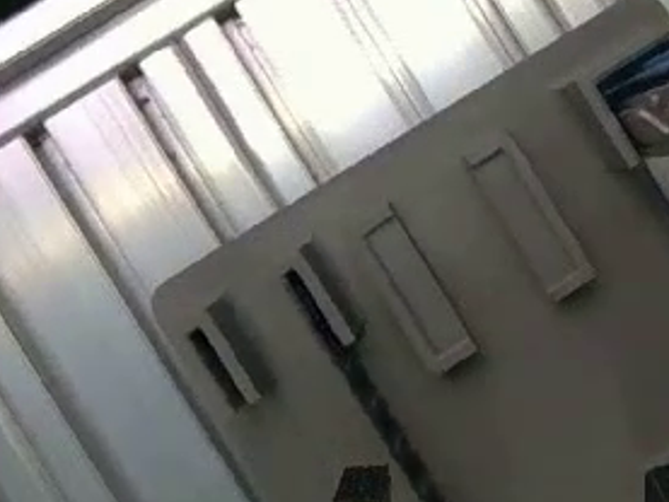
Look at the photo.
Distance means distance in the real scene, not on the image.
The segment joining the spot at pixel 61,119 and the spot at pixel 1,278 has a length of 6.1cm.
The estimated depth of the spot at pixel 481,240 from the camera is 33.0cm.
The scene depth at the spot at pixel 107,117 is 35.1cm.
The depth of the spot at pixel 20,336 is 36.3cm.
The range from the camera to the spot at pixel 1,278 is 36.2cm.
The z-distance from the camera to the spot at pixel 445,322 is 32.8cm.
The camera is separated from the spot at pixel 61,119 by 35.2cm.
